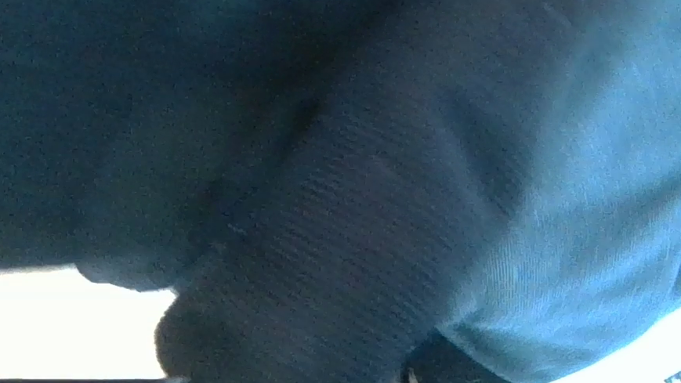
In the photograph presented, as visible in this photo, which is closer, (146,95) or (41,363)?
(146,95)

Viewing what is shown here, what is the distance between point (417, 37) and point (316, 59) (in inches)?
0.69

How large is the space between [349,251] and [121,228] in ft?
0.142

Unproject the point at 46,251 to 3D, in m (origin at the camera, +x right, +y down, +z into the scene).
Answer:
(-0.052, 0.011, 0.090)

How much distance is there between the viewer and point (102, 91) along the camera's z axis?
0.087 metres

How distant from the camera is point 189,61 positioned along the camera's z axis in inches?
3.42

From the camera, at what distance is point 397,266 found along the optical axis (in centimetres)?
8.0

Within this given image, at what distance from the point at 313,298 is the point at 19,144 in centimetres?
5.5

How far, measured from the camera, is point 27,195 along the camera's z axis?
87 mm

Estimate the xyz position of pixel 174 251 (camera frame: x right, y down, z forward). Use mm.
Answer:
(-31, 11, 95)

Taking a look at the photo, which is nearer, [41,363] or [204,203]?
[204,203]

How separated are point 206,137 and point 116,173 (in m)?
0.017

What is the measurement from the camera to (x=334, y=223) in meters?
0.079

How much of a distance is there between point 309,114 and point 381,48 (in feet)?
0.055

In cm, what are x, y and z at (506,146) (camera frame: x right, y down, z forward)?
(3.0, -0.8, 9.1)

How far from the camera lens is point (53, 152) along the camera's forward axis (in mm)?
88

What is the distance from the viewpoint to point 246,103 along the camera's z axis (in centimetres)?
9.2

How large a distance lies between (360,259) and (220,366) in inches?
1.03

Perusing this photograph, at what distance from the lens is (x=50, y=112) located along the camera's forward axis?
86 mm

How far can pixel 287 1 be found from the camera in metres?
0.082

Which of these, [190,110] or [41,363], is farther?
[41,363]
